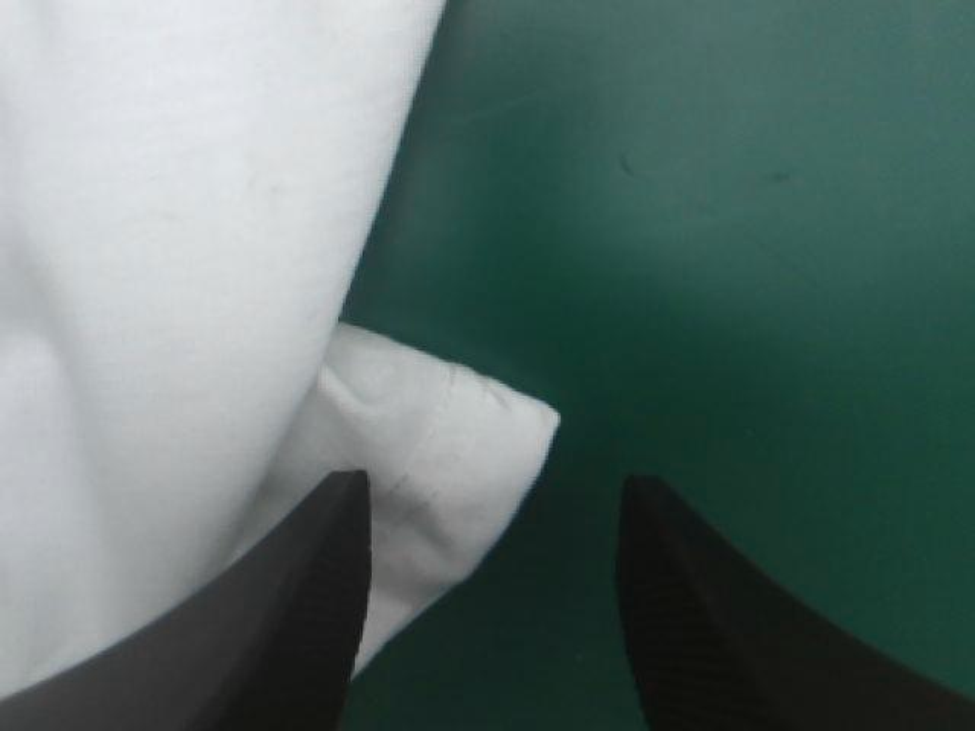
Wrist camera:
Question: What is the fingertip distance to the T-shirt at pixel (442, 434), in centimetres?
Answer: 1.7 centimetres.

